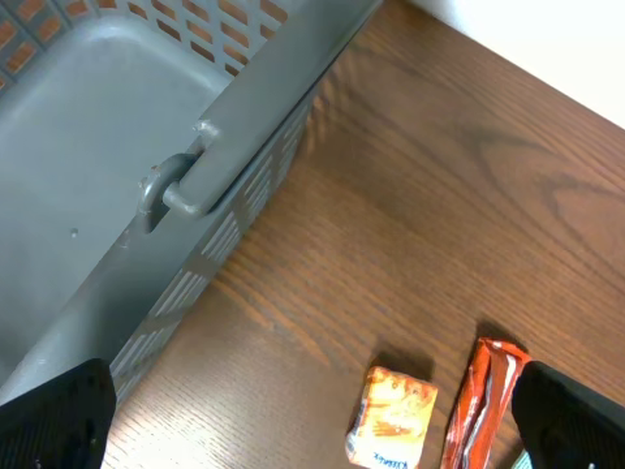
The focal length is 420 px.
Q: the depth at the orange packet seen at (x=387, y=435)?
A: About 32.1 cm
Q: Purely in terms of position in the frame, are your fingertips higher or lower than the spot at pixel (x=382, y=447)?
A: Higher
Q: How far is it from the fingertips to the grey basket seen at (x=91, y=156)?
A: About 31.0 cm
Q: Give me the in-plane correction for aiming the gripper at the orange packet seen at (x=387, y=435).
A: Right 5.9 cm and down 20.7 cm
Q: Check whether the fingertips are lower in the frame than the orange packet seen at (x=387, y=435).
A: No
